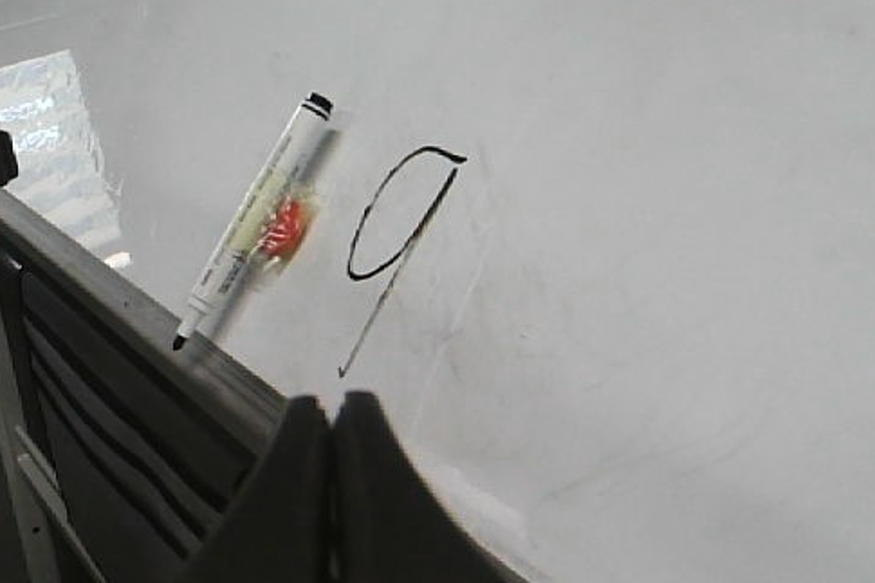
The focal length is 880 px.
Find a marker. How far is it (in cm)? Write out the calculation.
Location: (303, 136)
Edges: (177, 349), (326, 97)
Apparent size = √((326 - 177)² + (349 - 97)²) = 293 px
Real size ≈ 13.8 cm
Distance from the camera = focal length × real size / apparent size = 880 × 13.8 / 293 = 41.4 cm
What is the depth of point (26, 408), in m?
1.03
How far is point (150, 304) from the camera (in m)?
0.48
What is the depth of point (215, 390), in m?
0.40
